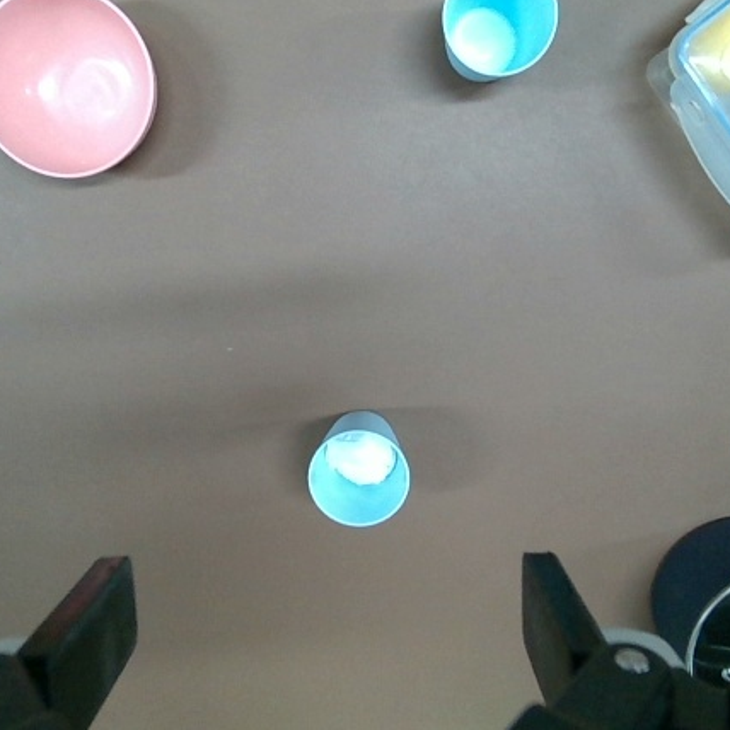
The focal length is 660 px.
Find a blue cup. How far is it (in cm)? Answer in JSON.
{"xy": [500, 9], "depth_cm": 50.2}
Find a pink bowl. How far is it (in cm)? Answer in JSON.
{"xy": [60, 69], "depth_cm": 51.2}
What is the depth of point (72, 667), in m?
0.119
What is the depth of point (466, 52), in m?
0.514
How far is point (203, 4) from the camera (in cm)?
51.3
